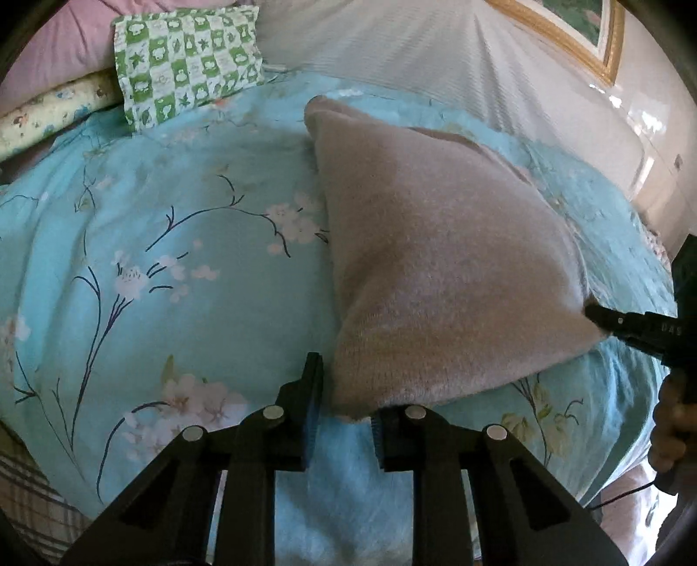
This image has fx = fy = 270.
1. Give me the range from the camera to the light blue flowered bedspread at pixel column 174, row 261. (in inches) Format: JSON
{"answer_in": 5.5}
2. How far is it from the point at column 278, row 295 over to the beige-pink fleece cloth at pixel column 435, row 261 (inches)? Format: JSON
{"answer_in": 3.3}
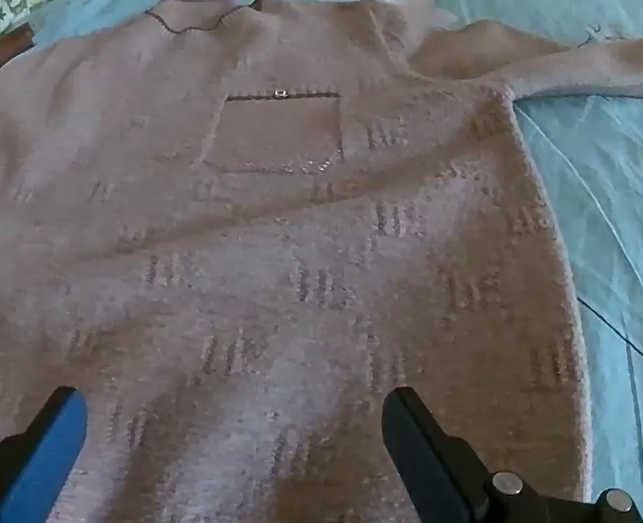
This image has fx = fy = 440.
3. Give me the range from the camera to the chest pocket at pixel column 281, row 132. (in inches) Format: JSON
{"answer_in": 9.0}
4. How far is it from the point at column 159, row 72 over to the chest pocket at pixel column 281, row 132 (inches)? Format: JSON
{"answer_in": 5.6}
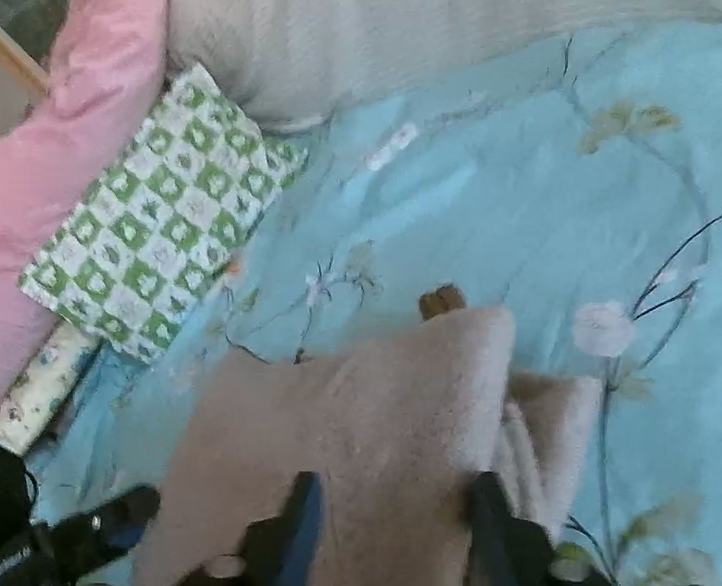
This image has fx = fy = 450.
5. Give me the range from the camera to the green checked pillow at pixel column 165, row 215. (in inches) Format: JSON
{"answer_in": 20.0}
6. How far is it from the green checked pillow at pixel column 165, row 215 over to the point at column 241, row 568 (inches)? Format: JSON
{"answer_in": 20.0}
